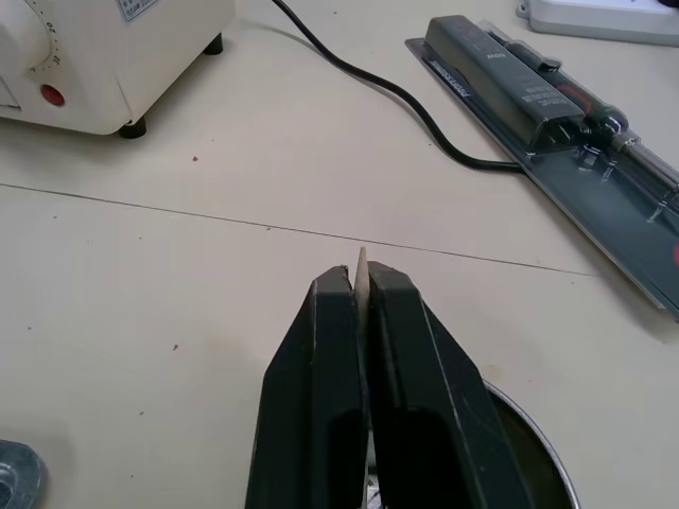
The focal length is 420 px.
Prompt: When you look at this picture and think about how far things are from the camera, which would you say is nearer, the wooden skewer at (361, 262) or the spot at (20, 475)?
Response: the wooden skewer at (361, 262)

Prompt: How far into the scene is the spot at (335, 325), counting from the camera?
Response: roughly 6.8 cm

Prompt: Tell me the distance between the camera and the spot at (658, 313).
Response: roughly 20.7 cm

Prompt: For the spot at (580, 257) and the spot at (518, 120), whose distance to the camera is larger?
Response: the spot at (518, 120)

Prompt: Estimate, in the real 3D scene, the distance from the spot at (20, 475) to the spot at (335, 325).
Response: roughly 15.0 cm

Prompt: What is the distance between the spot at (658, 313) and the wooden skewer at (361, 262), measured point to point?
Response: roughly 19.6 cm

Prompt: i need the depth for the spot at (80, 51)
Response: roughly 20.7 cm

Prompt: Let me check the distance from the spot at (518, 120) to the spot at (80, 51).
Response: roughly 27.2 cm

